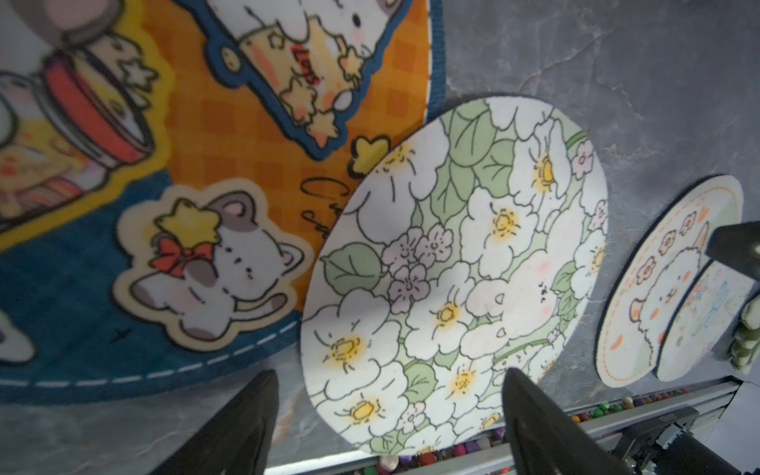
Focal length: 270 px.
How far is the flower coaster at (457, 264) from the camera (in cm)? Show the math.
Physical span ≈ 17.5 cm
Edges: (351, 442), (558, 110)
Apparent span = √((558 - 351)² + (442 - 110)²) = 391 px
Distance = focal length × physical span / apparent span = 270 × 17.5 / 391 = 12.1 cm
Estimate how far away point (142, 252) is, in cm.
7.5
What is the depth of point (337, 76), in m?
0.079
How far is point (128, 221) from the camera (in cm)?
7.1
